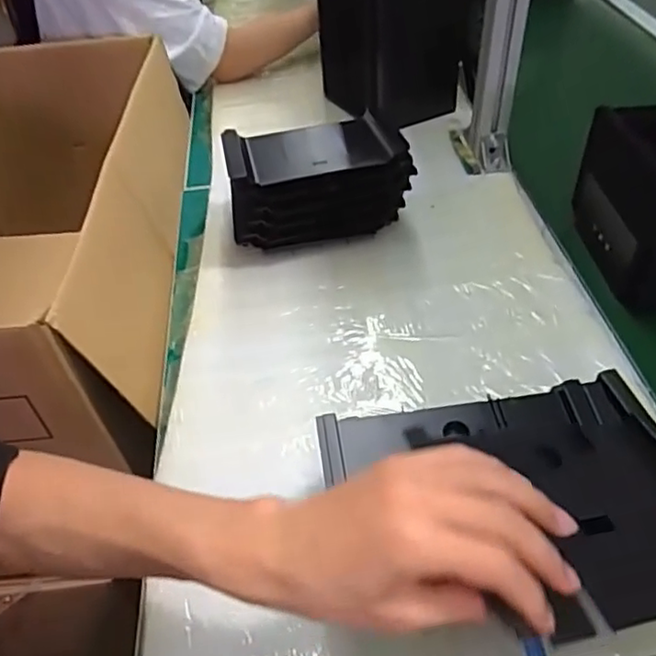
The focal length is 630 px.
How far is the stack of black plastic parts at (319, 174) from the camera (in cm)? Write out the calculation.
Opposite edges: (231, 193), (416, 170)
Real size ≈ 21.2 cm
Apparent size = √((416 − 231)² + (193 − 170)²) = 186 px
Distance from the camera = focal length × real size ÷ apparent size = 630 × 21.2 ÷ 186 = 71.8 cm
